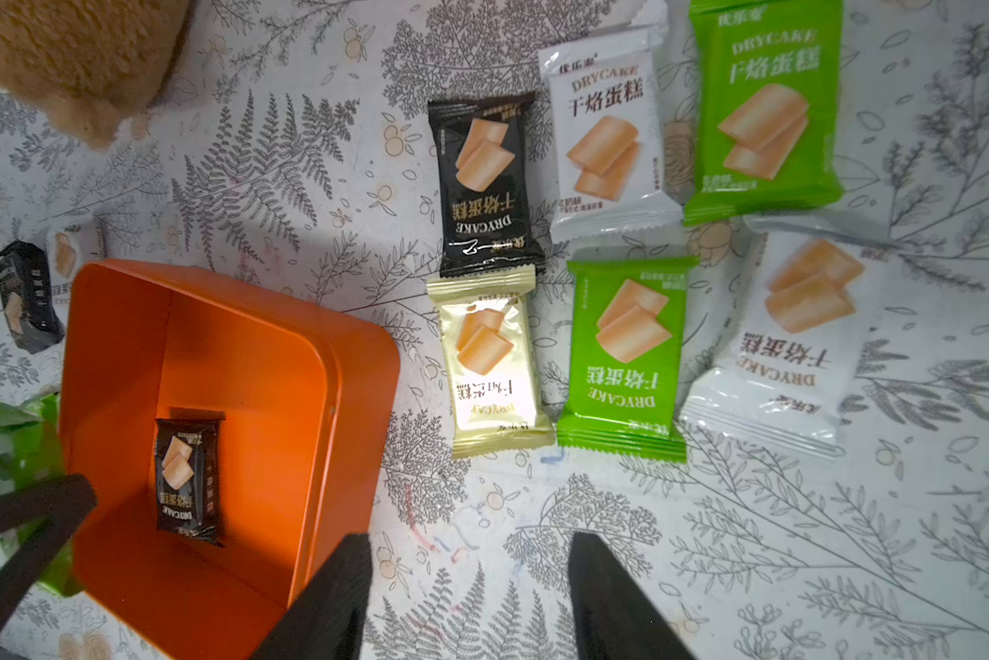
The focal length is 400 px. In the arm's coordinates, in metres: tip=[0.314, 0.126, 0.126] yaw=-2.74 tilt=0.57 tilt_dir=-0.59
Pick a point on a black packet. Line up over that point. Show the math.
Black packet: pixel (489, 241)
Going straight down, the gripper lands at: (539, 447)
Offset right in the picture ≈ -0.024 m
Offset up in the picture ≈ 0.089 m
Picture right, in the arm's axes = (cos(yaw), sin(yaw)) = (cos(-2.74), sin(-2.74)) = (-0.920, -0.391)
Picture up, in the arm's axes = (-sin(yaw), cos(yaw)) = (0.391, -0.920)
Move = offset right * picture right + offset up * picture up = -0.024 * (-0.920, -0.391) + 0.089 * (0.391, -0.920) = (0.057, -0.072) m
New position = tip + move = (0.314, 0.126) + (0.057, -0.072) = (0.371, 0.054) m
Length of the move = sqrt(0.057^2 + (-0.072)^2) = 0.092 m
Lined up already (within 0.02 m)? 0.092 >= 0.02, so no
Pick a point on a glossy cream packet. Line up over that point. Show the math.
Glossy cream packet: pixel (481, 303)
Going straight down, the gripper lands at: (539, 447)
Offset right in the picture ≈ -0.027 m
Offset up in the picture ≈ 0.061 m
Picture right, in the arm's axes = (cos(yaw), sin(yaw)) = (cos(-2.74), sin(-2.74)) = (-0.920, -0.391)
Picture up, in the arm's axes = (-sin(yaw), cos(yaw)) = (0.391, -0.920)
Move = offset right * picture right + offset up * picture up = -0.027 * (-0.920, -0.391) + 0.061 * (0.391, -0.920) = (0.049, -0.046) m
New position = tip + move = (0.314, 0.126) + (0.049, -0.046) = (0.363, 0.080) m
Length of the move = sqrt(0.049^2 + (-0.046)^2) = 0.067 m
Lined up already (within 0.02 m)? 0.067 >= 0.02, so no
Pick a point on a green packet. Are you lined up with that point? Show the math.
Green packet: pixel (766, 23)
Going straight down, the gripper lands at: (539, 447)
Offset right in the picture ≈ 0.085 m
Offset up in the picture ≈ 0.157 m
Picture right, in the arm's axes = (cos(yaw), sin(yaw)) = (cos(-2.74), sin(-2.74)) = (-0.920, -0.391)
Picture up, in the arm's axes = (-sin(yaw), cos(yaw)) = (0.391, -0.920)
Move = offset right * picture right + offset up * picture up = 0.085 * (-0.920, -0.391) + 0.157 * (0.391, -0.920) = (-0.017, -0.178) m
New position = tip + move = (0.314, 0.126) + (-0.017, -0.178) = (0.297, -0.052) m
Length of the move = sqrt((-0.017)^2 + (-0.178)^2) = 0.179 m
Lined up (within 0.02 m)? 0.179 >= 0.02, so no
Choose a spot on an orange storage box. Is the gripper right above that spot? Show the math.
Orange storage box: pixel (179, 338)
Going straight down, the gripper lands at: (539, 447)
Offset right in the picture ≈ -0.254 m
Offset up in the picture ≈ 0.042 m
Picture right, in the arm's axes = (cos(yaw), sin(yaw)) = (cos(-2.74), sin(-2.74)) = (-0.920, -0.391)
Picture up, in the arm's axes = (-sin(yaw), cos(yaw)) = (0.391, -0.920)
Move = offset right * picture right + offset up * picture up = -0.254 * (-0.920, -0.391) + 0.042 * (0.391, -0.920) = (0.250, 0.061) m
New position = tip + move = (0.314, 0.126) + (0.250, 0.061) = (0.564, 0.187) m
Length of the move = sqrt(0.250^2 + 0.061^2) = 0.257 m
Lined up (within 0.02 m)? 0.257 >= 0.02, so no
